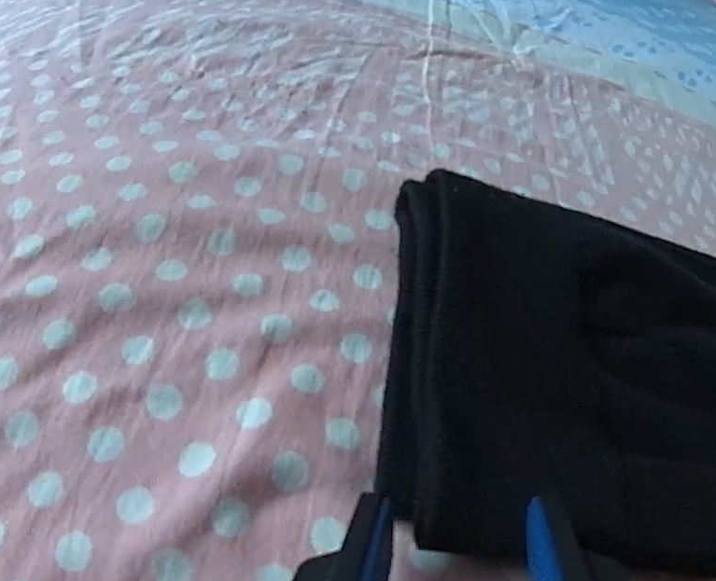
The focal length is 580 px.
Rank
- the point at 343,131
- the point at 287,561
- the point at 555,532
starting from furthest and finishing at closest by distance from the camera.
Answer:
the point at 343,131, the point at 287,561, the point at 555,532

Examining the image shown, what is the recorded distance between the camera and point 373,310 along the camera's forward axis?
183 millimetres

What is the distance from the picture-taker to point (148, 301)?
6.48 inches

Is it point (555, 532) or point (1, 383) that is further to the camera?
point (1, 383)

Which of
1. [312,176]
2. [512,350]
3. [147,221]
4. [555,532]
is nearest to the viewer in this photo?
[555,532]

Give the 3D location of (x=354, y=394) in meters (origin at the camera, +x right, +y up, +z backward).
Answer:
(-0.001, -0.029, -0.162)

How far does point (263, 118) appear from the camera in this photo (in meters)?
0.240

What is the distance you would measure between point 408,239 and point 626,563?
0.122 metres

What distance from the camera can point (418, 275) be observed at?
17.4cm

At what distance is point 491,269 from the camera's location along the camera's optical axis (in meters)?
0.173

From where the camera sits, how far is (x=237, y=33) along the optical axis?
29.4cm

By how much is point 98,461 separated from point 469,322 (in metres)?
0.108

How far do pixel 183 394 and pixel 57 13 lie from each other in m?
0.283

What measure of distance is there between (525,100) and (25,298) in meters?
0.285

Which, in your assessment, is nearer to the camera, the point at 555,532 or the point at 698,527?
the point at 555,532

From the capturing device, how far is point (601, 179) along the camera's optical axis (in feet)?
0.922

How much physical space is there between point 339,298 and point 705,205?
25.2 centimetres

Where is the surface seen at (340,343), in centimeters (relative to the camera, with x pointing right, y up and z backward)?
(-0.5, -1.6, -17.2)

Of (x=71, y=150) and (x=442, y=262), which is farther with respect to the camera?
(x=71, y=150)

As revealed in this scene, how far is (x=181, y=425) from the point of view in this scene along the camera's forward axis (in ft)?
0.470

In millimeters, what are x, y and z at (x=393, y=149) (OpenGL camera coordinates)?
(14, 61, -244)

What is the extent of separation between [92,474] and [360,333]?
0.090 meters

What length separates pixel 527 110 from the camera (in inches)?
12.32
